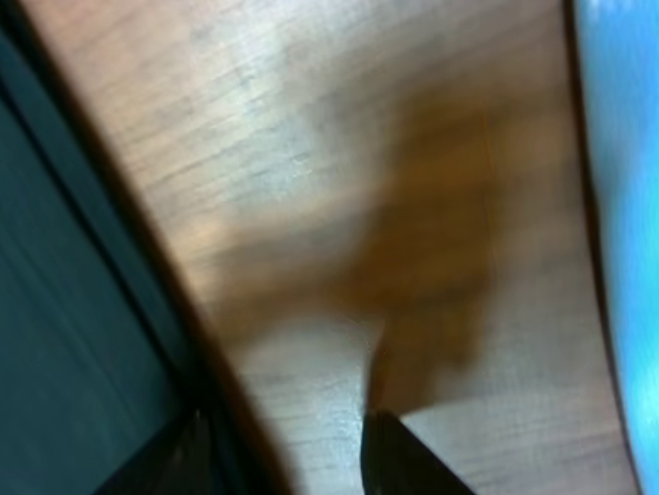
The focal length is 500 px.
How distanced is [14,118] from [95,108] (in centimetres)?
1.6

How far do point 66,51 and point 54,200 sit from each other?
0.093ft

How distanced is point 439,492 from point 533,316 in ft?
0.144

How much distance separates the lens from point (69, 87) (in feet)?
0.291

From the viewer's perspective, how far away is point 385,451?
0.076 metres

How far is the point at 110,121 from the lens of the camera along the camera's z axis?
90mm

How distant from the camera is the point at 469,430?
103mm

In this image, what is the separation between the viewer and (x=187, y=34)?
0.085m

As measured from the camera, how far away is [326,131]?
0.088m

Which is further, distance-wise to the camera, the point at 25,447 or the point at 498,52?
the point at 25,447

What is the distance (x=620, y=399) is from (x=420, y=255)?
0.047 meters

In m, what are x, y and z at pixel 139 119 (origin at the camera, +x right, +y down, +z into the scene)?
(-0.036, -0.024, 0.089)

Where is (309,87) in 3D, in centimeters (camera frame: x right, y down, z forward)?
(-0.4, -2.8, 8.6)

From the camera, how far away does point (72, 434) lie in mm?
106

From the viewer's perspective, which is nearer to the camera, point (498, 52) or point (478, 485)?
point (498, 52)

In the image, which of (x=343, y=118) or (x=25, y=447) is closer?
(x=343, y=118)

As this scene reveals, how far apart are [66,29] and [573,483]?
132 millimetres

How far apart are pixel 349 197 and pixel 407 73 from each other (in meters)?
0.023

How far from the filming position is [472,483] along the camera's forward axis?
0.106m

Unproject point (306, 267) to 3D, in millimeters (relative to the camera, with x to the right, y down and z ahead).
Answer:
(-5, 4, 95)

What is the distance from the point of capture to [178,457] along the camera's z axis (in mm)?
70
